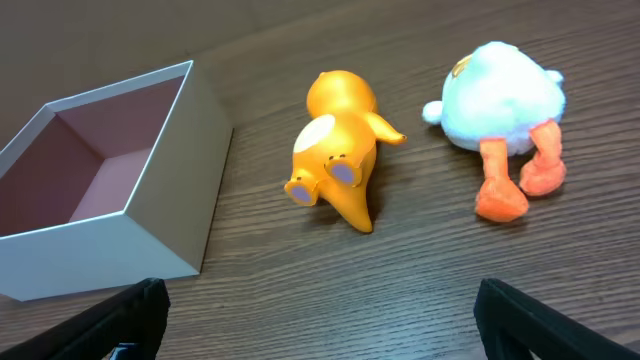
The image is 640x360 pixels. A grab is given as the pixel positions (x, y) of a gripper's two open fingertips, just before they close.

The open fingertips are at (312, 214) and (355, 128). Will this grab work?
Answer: No

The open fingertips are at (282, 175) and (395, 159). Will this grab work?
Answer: Yes

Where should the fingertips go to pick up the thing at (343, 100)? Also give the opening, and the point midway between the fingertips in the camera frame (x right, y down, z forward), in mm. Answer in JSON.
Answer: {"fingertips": [[293, 128], [397, 117]], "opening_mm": 90, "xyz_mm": [22, -47, 274]}

